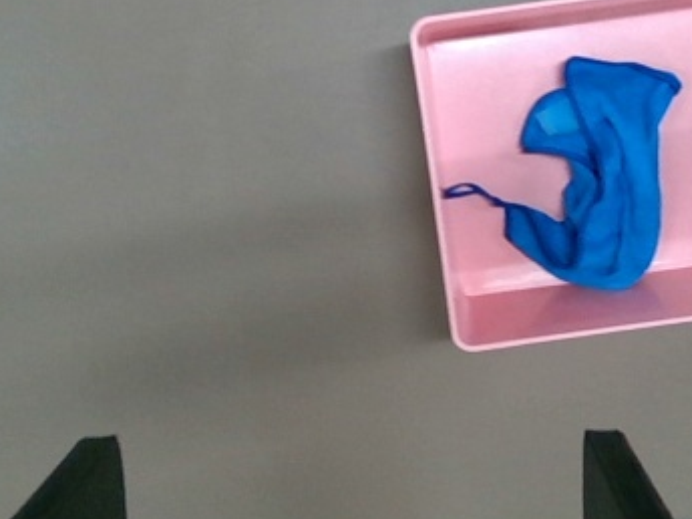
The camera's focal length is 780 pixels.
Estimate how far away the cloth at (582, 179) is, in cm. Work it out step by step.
Actual size: about 18.4 cm
Edge pixels: (528, 255), (661, 71)
Apparent size = sqrt((661 - 528)^2 + (255 - 71)^2) = 227 px
Distance from the camera = focal length * actual size / apparent size = 780 * 18.4 / 227 = 63.2 cm
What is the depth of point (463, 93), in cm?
64.1
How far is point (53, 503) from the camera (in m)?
0.123
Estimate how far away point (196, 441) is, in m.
0.683
